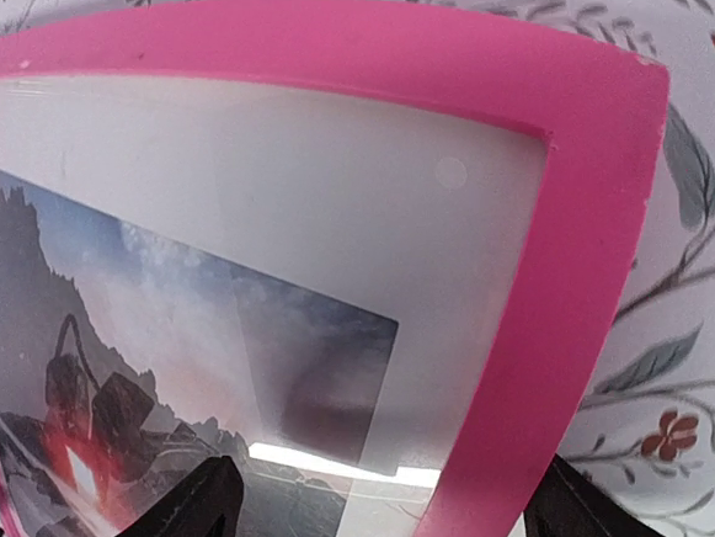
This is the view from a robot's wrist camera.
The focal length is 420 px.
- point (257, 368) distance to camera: 112 mm
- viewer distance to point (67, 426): 160 mm
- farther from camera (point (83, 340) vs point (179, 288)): point (83, 340)
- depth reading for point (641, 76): 65 mm
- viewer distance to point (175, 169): 111 mm
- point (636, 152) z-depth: 67 mm
